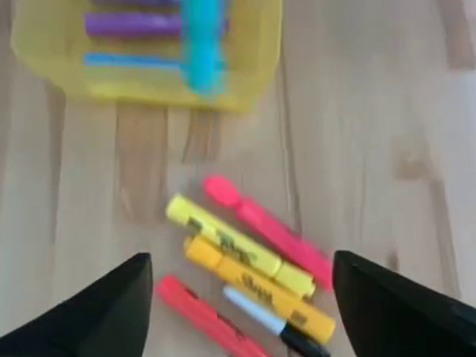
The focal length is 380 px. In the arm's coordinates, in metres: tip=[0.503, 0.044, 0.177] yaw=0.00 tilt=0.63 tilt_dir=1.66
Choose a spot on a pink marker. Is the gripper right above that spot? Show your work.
Pink marker: pixel (221, 190)
Where the gripper would land: (244, 297)
Error right in the picture ~ -0.017 m
Error up in the picture ~ 0.078 m
Picture right, in the arm's axes = (cos(yaw), sin(yaw)) = (cos(0.00), sin(0.00)) = (1.000, 0.000)
Picture up, in the arm's axes = (-sin(yaw), cos(yaw)) = (0.000, 1.000)
Move = error right * picture right + error up * picture up = -0.017 * (1.000, 0.000) + 0.078 * (0.000, 1.000) = (-0.017, 0.078) m
Goal = tip + move = (0.503, 0.044) + (-0.017, 0.078) = (0.486, 0.122) m
Distance to move = sqrt((-0.017)**2 + 0.078**2) = 0.080 m
Lined up (within 0.02 m)? 0.080 >= 0.02, so no
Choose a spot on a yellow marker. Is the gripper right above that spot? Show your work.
Yellow marker: pixel (187, 214)
Where the gripper would land: (244, 297)
Error right in the picture ~ -0.042 m
Error up in the picture ~ 0.059 m
Picture right, in the arm's axes = (cos(yaw), sin(yaw)) = (cos(0.00), sin(0.00)) = (1.000, 0.000)
Picture up, in the arm's axes = (-sin(yaw), cos(yaw)) = (0.000, 1.000)
Move = error right * picture right + error up * picture up = -0.042 * (1.000, 0.000) + 0.059 * (0.000, 1.000) = (-0.042, 0.059) m
Goal = tip + move = (0.503, 0.044) + (-0.042, 0.059) = (0.461, 0.103) m
Distance to move = sqrt((-0.042)**2 + 0.059**2) = 0.072 m
Lined up (within 0.02 m)? 0.072 >= 0.02, so no
